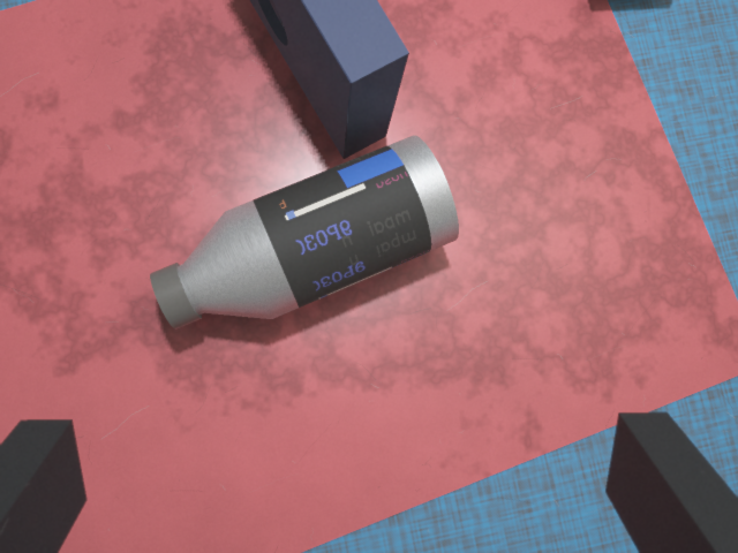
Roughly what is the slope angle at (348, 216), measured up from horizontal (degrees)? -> 4
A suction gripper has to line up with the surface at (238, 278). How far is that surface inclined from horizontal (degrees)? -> 34
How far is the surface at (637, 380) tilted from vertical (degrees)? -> 90
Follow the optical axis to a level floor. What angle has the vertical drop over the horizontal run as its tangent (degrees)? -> 81
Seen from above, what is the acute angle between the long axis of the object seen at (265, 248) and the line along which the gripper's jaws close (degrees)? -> 23
